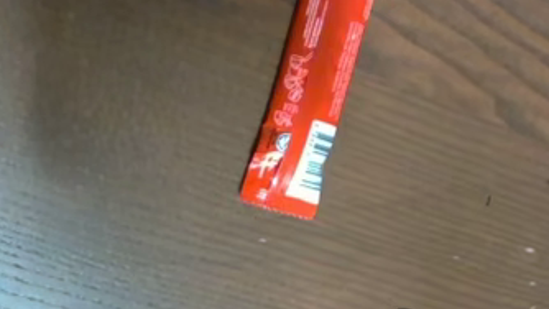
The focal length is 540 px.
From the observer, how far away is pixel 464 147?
0.875ft

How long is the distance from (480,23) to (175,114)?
0.150 m

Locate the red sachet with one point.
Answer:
[327,35]

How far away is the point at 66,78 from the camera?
190 mm

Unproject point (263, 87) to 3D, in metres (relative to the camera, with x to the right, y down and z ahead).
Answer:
(-0.005, -0.028, 0.223)

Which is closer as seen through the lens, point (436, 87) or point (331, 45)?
point (331, 45)

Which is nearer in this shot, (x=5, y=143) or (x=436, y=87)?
(x=5, y=143)

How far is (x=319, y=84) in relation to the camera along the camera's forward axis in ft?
0.724

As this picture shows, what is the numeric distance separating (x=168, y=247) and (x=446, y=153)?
0.137 m

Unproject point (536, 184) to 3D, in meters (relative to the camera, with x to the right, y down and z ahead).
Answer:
(0.128, 0.015, 0.287)

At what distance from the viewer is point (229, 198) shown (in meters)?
0.222

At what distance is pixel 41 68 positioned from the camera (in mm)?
186

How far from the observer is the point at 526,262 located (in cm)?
29.1

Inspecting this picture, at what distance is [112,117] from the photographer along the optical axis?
0.199 meters

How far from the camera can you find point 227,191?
22.1 centimetres

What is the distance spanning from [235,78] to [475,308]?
0.554ft

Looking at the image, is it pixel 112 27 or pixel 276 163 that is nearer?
pixel 112 27

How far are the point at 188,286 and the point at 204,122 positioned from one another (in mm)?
69
